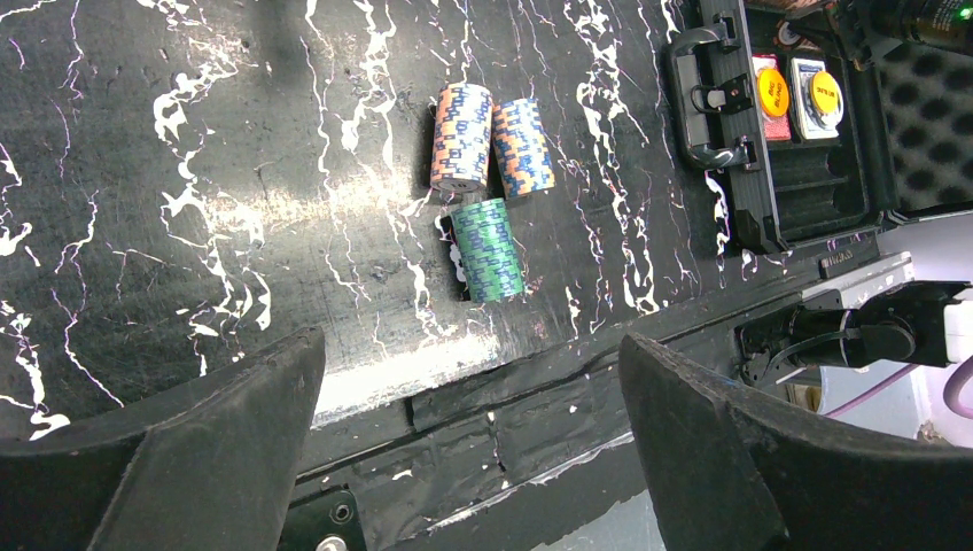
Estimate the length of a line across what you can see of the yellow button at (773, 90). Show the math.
Actual span ≈ 5.1 cm
Endpoints: (769, 68), (779, 117)
Span in pixels = √((779 − 769)² + (117 − 68)²) = 50 px
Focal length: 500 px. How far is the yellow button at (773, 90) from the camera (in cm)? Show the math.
Distance from the camera = focal length × actual span ÷ span in pixels = 500 × 5.1 ÷ 50 = 51.0 cm
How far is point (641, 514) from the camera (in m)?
0.438
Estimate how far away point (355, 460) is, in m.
0.335
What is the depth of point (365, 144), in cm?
34.2
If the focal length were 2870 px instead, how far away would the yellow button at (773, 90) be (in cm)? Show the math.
Distance from the camera = focal length × actual span ÷ span in pixels = 2870 × 5.1 ÷ 50 = 292.7 cm
